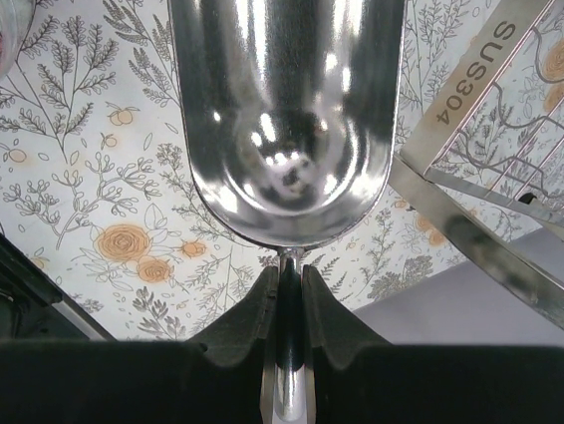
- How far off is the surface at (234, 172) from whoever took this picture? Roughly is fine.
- 0.11 meters.
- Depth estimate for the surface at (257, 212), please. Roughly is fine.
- 0.12 meters.
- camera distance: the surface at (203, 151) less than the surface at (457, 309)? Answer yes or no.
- Yes.
